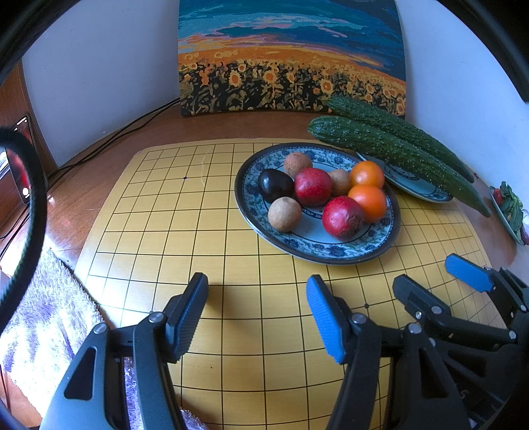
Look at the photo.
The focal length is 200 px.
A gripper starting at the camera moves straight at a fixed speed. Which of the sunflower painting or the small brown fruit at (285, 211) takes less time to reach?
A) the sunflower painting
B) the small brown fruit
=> B)
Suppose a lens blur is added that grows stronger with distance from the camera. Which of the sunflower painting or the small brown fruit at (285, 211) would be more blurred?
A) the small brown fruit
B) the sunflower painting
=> B)
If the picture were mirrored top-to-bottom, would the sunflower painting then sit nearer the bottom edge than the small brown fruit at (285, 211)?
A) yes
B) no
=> A)
